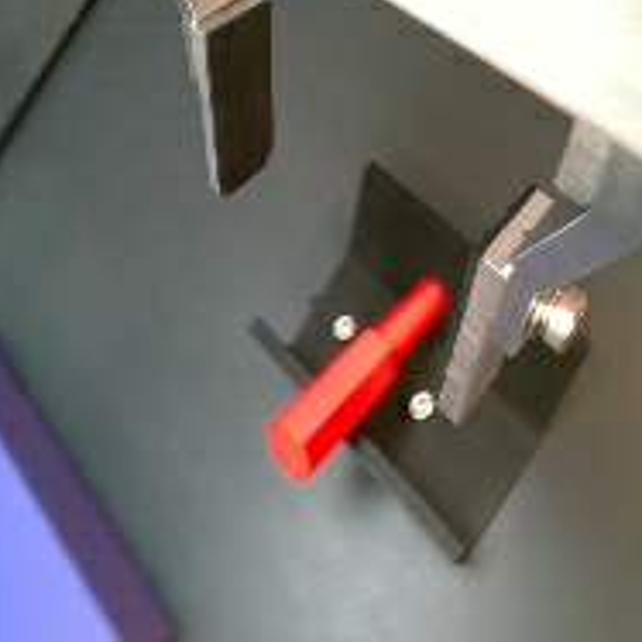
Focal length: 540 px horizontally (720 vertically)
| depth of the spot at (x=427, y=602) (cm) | 25 |
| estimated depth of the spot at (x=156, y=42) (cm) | 38 |
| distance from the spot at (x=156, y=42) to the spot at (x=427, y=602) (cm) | 33 |
